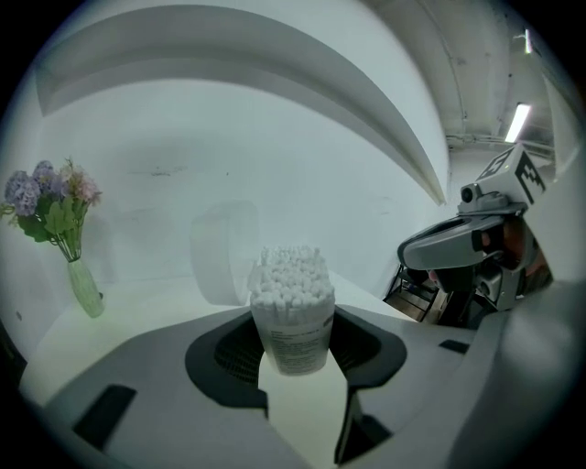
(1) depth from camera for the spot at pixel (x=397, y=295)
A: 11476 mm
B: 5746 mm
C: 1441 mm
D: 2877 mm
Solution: C
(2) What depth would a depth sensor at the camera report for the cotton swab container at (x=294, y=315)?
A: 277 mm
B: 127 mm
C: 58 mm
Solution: C
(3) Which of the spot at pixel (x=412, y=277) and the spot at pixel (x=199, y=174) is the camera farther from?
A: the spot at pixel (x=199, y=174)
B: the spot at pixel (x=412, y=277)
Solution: B
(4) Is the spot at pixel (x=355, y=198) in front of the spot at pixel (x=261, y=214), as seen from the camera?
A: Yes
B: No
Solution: B
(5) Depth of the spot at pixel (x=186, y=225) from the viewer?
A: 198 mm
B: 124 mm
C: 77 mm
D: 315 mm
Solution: D
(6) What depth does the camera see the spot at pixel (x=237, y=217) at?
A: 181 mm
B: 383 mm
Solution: B
